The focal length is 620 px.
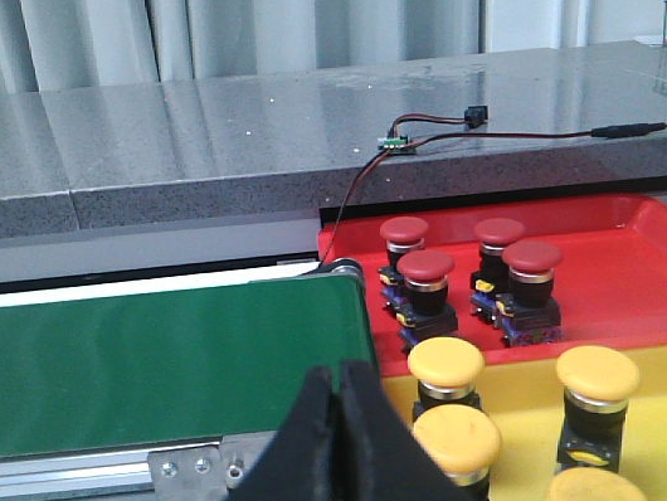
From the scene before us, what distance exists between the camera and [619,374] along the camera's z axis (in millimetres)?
292

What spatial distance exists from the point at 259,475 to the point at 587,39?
1.284m

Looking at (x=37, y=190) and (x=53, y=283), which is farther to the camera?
(x=53, y=283)

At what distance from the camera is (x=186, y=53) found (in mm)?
1136

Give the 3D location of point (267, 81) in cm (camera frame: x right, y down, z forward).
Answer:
(-11.1, -28.5, 104.1)

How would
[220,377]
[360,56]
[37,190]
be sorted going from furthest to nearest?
[360,56], [37,190], [220,377]

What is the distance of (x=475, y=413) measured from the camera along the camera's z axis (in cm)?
27.8

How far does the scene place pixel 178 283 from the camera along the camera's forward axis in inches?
23.28

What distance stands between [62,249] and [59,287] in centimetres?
4.4

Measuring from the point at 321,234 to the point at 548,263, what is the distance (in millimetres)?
237

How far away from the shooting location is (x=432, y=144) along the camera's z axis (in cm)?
60.2

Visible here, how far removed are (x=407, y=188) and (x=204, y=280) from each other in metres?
0.211

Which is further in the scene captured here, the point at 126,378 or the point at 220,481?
the point at 126,378

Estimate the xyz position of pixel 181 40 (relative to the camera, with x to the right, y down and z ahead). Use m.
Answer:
(-0.274, -0.379, 1.123)

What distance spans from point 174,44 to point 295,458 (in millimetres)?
1150

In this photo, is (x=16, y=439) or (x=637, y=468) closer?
(x=16, y=439)

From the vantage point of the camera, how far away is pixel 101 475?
0.949 feet

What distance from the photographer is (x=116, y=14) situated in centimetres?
109.6

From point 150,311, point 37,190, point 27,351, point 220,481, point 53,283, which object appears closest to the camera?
point 220,481

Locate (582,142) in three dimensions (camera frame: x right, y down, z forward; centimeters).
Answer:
(22.8, -9.9, 57.1)

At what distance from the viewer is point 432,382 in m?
0.305

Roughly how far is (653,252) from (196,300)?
41.1 centimetres

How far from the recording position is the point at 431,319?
418 mm
